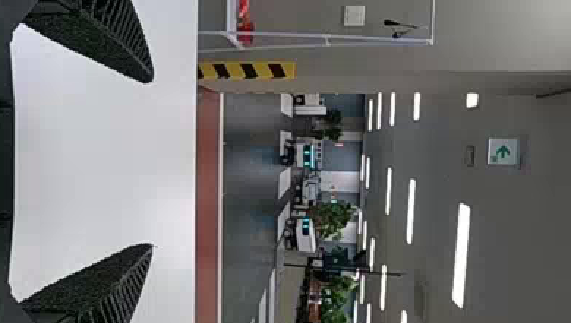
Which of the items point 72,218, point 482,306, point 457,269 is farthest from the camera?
point 457,269

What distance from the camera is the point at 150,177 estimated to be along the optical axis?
43.4 cm

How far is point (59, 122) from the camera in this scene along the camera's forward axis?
28.8 cm

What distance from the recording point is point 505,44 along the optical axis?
5.997 feet

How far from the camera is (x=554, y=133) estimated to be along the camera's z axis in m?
2.371

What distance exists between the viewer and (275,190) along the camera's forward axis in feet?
20.835

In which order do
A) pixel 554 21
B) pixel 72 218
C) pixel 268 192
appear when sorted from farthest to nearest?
pixel 268 192, pixel 554 21, pixel 72 218

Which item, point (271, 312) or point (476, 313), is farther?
point (271, 312)

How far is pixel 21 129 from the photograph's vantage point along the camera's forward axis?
0.253m

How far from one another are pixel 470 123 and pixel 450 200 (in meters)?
1.131

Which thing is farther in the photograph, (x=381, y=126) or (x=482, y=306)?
(x=381, y=126)

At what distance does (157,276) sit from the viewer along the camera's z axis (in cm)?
45.8

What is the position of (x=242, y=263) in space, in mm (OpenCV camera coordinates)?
(-567, 1347, 4148)

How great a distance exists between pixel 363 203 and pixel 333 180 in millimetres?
1213

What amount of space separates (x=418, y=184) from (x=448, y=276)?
1968 mm

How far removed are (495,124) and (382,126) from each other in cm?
621.4

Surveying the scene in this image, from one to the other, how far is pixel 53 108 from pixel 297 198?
9.253 meters

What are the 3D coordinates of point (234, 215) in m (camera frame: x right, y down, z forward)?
(-0.602, 0.646, 3.774)

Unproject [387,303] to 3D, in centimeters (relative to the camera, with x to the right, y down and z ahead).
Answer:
(247.5, 345.9, 770.7)

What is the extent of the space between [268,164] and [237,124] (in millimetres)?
1960

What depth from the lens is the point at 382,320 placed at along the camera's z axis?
8.035 metres

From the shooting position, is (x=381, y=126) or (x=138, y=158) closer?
(x=138, y=158)

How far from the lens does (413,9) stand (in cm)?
189.7
